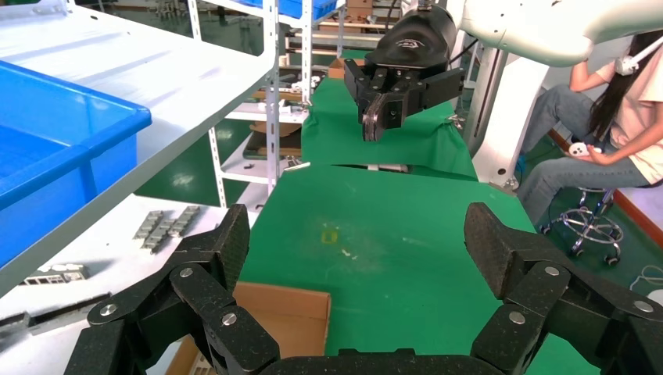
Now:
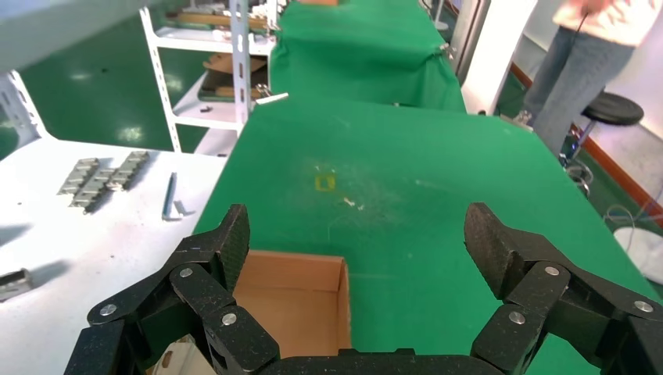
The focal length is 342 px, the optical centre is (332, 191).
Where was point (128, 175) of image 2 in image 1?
[184, 225]
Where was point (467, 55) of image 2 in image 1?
[484, 118]
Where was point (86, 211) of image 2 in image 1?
[152, 252]
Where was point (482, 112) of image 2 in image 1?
[501, 170]
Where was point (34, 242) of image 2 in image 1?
[116, 274]
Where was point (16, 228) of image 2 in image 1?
[105, 262]
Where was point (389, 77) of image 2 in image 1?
[404, 143]
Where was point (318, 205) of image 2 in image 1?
[321, 255]
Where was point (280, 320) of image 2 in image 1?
[282, 337]
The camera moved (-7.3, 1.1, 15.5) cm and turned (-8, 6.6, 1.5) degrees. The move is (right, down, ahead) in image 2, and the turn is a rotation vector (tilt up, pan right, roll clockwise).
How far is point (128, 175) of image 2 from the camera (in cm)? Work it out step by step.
In image 1: (184, 225)
Lens distortion: small
With the camera's turn undone = (184, 225) rotated by (8, -6.6, -1.5) degrees = (136, 182)
Parallax in x = 136 - 128 = 8 px, too small to triangulate
Depth ≈ 66.3 cm
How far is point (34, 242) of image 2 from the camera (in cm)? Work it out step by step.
In image 1: (116, 274)
Lens distortion: small
With the camera's turn undone = (116, 274) rotated by (8, -6.6, -1.5) degrees = (65, 236)
Parallax in x = 65 - 34 = 31 px
Pixels from centre = 65 - 332 = -267 px
Depth = (focal length · move right - pixels from centre · move ahead) / parallax = (342 · (-7.3) - (-267) · 15.5) / 31 = (-2496.6 - (-4138.5)) / 31 = 1641.9 / 31 = 53.0 cm
